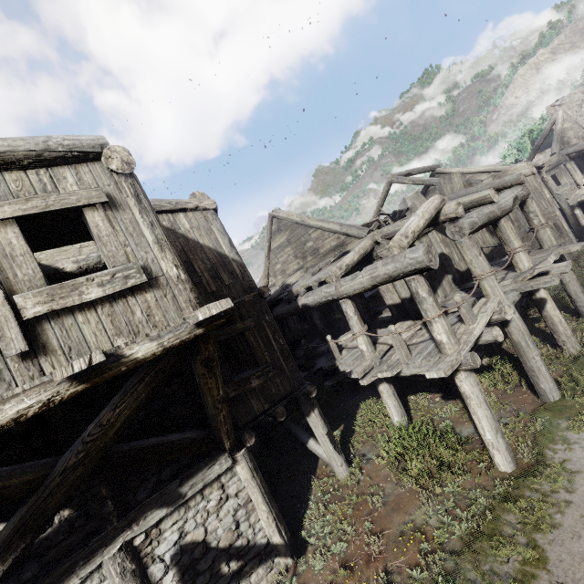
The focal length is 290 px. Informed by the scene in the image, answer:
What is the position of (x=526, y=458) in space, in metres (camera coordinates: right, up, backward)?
(4.83, -3.44, -6.02)

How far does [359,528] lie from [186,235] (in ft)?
24.9

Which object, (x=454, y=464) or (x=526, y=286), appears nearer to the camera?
(x=454, y=464)

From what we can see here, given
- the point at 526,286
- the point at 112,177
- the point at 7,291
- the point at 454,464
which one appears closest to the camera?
the point at 7,291

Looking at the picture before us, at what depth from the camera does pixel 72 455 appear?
3881 mm

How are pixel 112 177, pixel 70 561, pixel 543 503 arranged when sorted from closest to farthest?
pixel 112 177
pixel 70 561
pixel 543 503

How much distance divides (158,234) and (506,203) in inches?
380

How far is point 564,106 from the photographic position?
33.2m

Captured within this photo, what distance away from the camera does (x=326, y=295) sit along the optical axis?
878 cm

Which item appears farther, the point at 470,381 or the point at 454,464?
the point at 454,464

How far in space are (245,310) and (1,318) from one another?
4.61m

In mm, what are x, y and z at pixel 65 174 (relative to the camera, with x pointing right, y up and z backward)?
(-3053, 1579, -3932)

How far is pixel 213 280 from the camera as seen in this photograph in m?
7.04

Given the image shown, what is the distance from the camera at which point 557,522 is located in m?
4.55

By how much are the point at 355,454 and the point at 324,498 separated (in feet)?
4.99

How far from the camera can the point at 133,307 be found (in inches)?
155

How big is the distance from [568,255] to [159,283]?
1998 cm

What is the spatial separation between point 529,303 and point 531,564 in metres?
10.7

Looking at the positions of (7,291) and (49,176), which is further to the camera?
(49,176)

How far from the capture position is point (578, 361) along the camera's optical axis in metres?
7.96

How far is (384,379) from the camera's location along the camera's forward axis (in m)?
8.07

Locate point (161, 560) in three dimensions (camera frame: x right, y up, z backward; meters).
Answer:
(-2.31, -4.75, -5.16)

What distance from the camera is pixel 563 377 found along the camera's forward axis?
7473mm
